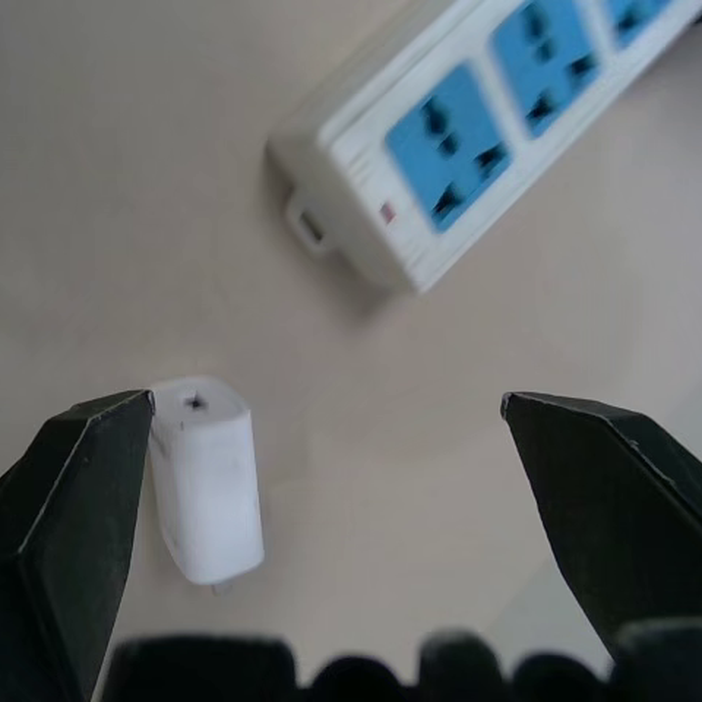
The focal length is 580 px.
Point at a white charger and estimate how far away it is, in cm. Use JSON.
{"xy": [201, 445], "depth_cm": 14.8}
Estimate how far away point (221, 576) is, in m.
0.16
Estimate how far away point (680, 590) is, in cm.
6.3
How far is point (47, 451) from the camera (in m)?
0.07
